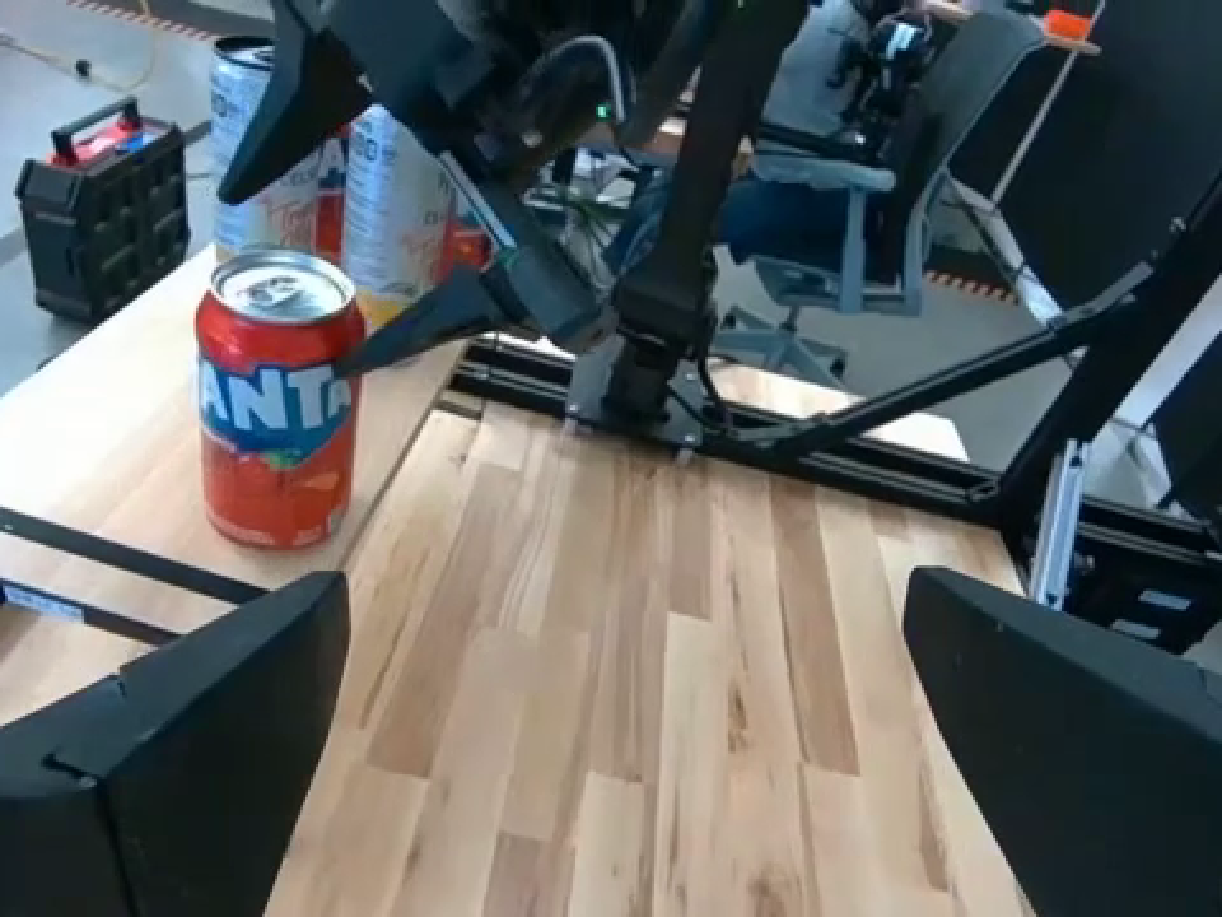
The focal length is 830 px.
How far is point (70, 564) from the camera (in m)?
0.345
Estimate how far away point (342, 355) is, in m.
0.326
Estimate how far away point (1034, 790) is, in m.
0.082
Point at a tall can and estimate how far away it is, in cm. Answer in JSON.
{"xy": [398, 189], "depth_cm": 43.3}
